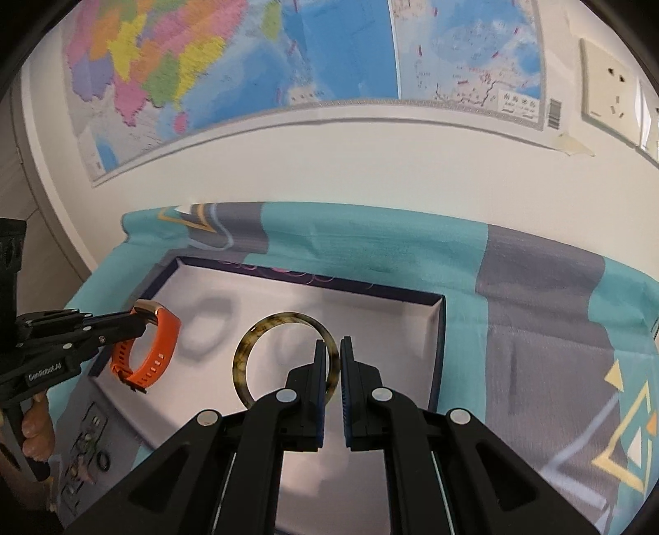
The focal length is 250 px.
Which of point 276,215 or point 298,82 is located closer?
point 298,82

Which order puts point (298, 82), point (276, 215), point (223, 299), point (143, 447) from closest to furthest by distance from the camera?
point (143, 447)
point (298, 82)
point (223, 299)
point (276, 215)

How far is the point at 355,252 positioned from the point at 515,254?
176mm

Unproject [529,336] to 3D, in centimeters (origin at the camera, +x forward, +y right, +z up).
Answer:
(16.2, 16.8, -4.4)

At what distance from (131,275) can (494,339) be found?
1.591 feet

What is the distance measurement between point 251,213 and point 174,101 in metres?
0.204

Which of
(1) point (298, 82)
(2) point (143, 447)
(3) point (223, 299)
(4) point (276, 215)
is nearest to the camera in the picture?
(2) point (143, 447)

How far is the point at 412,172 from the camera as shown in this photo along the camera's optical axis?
216mm

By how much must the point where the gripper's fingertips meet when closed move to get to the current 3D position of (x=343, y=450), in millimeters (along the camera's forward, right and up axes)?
(10, 7, -72)

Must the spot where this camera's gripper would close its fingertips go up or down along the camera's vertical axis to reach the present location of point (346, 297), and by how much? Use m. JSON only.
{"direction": "up", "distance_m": 0.025}

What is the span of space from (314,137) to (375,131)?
0.063m

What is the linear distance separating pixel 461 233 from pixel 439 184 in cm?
5.3

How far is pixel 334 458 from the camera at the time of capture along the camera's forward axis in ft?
0.446

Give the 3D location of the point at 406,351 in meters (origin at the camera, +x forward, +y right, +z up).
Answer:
(0.183, 0.058, -0.051)

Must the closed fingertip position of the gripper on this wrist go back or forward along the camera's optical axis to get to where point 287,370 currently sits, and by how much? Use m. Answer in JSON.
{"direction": "forward", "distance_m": 0.055}

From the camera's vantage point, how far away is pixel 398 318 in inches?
8.01

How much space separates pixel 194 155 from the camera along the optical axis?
0.281 m

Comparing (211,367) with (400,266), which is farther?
(400,266)

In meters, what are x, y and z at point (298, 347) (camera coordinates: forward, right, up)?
(0.197, -0.026, -0.051)

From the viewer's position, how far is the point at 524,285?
21.6 cm

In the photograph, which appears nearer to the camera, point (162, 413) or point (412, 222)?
point (162, 413)

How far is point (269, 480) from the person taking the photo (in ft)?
0.140

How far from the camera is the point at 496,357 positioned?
16.1 cm

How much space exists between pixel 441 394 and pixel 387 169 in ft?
0.666

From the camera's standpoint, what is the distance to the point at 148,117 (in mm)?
244

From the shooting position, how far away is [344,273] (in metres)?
0.276

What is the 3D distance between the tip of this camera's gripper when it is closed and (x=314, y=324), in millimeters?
23
